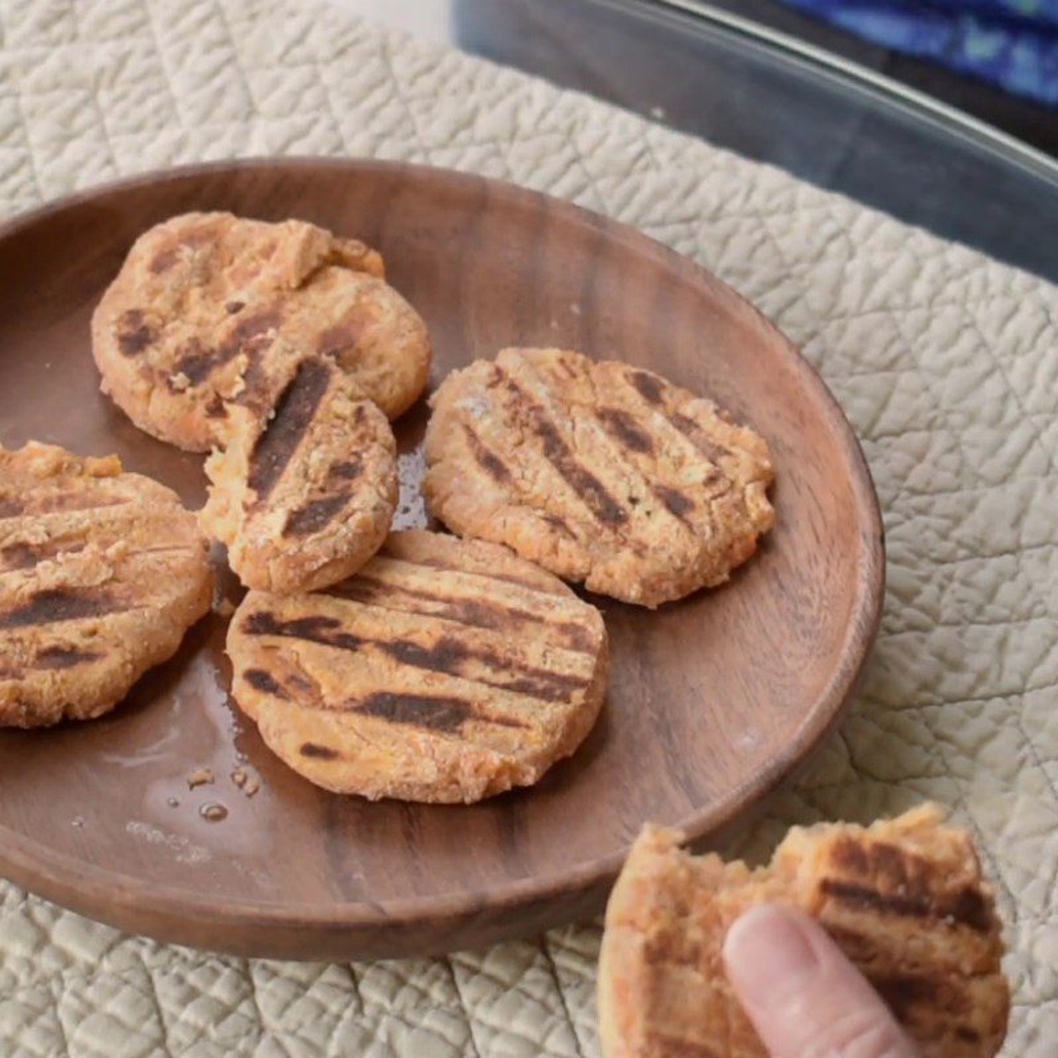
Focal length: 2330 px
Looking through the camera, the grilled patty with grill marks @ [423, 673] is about 42.3cm away.
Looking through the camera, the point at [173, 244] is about 48.8cm away.
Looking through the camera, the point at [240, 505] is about 43.6cm away.
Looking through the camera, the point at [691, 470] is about 46.4cm away.
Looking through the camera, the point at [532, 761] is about 41.4cm away.
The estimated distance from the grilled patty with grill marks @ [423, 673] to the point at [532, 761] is 2.7cm.
